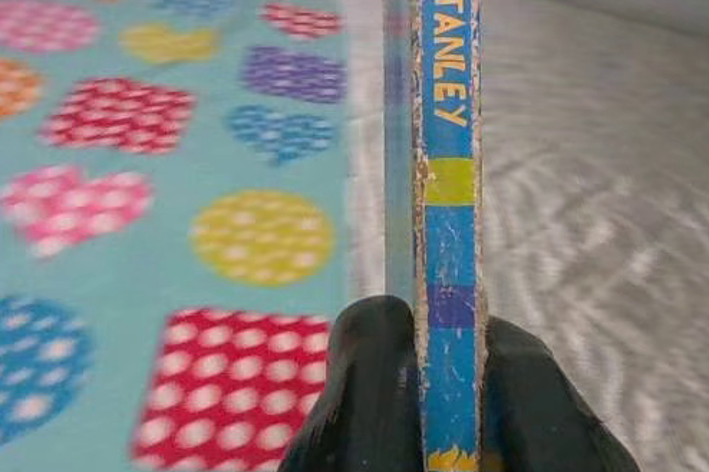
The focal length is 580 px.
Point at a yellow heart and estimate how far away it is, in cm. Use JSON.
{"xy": [155, 43], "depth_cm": 75.4}
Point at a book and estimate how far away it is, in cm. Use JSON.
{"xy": [432, 165], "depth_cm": 8.2}
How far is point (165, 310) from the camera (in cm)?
47.3
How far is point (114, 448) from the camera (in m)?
0.387
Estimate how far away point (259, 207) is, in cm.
58.4
